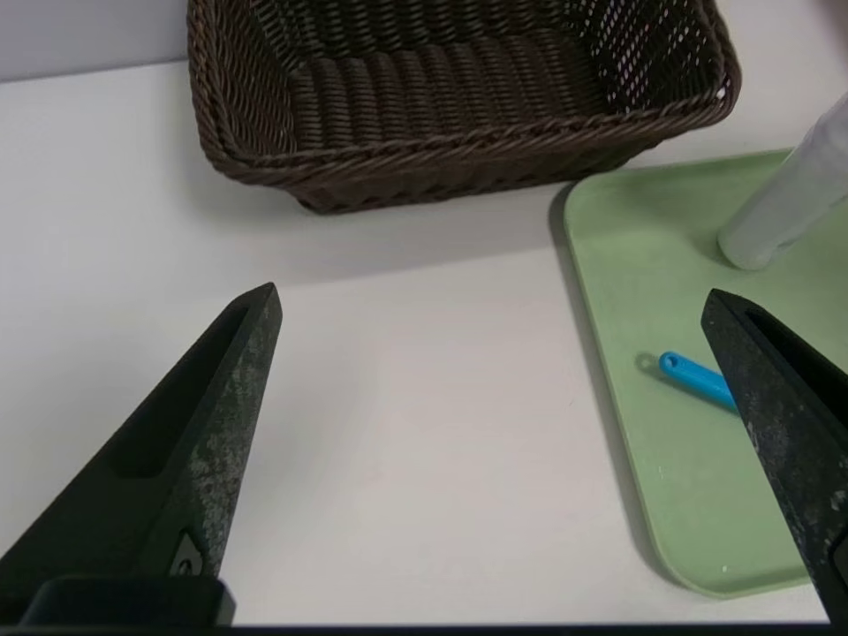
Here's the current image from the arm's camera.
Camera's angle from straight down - 23 deg
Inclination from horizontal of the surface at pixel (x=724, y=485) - 0 deg
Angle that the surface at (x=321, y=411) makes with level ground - 0 deg
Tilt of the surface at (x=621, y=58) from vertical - 14 deg
